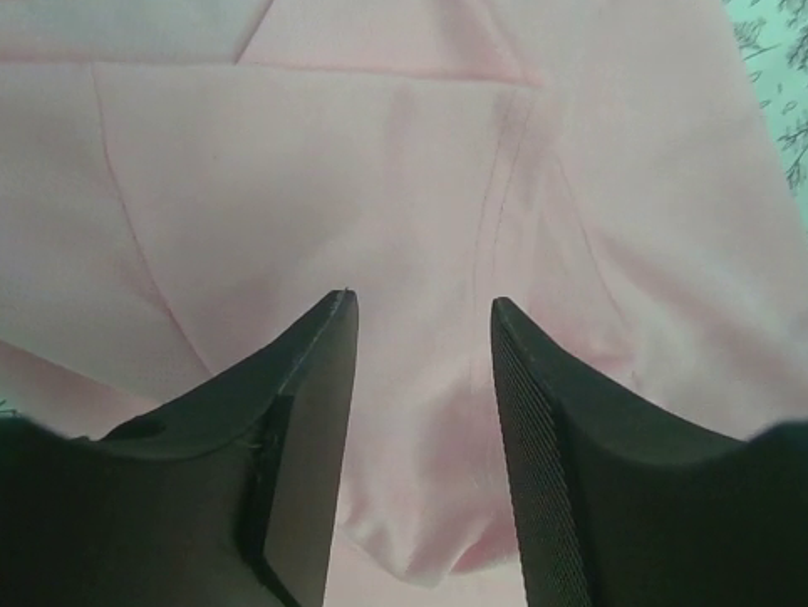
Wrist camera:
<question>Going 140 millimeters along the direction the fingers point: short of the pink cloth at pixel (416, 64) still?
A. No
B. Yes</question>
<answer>A</answer>
